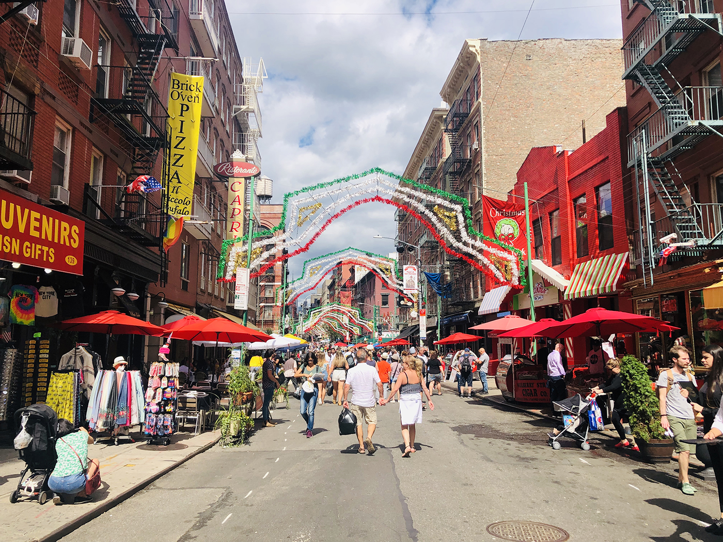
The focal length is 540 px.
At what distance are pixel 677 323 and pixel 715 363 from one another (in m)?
10.8

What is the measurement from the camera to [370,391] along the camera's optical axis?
10070mm

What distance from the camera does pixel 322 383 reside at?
19.9 metres

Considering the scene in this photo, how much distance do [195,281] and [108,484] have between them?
2025cm

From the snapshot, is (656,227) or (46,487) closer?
(46,487)

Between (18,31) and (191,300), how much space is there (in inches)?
647

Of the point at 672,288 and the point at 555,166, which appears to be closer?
the point at 672,288

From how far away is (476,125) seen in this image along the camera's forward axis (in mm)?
37688

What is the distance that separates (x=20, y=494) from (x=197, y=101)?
15.4 meters

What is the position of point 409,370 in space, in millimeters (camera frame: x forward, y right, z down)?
(10180, 899, 1871)

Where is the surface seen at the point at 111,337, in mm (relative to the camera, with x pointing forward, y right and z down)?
(16844, -7777, 2067)

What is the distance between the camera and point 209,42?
90.4 feet

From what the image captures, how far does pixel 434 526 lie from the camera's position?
5.71m

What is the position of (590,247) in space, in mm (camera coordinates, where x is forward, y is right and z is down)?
(22438, 9482, -975)

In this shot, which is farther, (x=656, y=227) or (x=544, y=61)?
(x=544, y=61)

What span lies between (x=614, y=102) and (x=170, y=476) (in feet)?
124

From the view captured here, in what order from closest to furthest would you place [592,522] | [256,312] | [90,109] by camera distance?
1. [592,522]
2. [90,109]
3. [256,312]

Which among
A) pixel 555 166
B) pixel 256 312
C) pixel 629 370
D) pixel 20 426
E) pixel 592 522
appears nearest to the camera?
pixel 592 522

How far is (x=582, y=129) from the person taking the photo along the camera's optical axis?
3155 centimetres

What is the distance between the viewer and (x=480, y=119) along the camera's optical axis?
121 ft

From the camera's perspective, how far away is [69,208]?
13.0 m

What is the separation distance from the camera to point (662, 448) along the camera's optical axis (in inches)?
346

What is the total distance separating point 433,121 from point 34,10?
40.2 m
